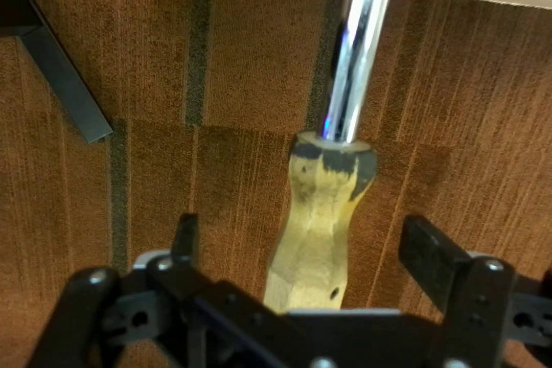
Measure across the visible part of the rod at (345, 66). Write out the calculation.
Physical size ≈ 1.4 cm
Edges: (332, 63), (370, 73)
Apparent size = √((370 − 332)² + (73 − 63)²) = 39 px
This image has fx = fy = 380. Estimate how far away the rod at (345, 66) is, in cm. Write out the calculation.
Distance = focal length × physical size / apparent size = 380 × 1.4 / 39 = 13.6 cm
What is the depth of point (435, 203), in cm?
99.2
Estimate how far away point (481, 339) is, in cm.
7.8
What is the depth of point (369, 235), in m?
1.02
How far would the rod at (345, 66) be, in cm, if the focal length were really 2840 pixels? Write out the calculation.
Distance = focal length × physical size / apparent size = 2840 × 1.4 / 39 = 101.9 cm
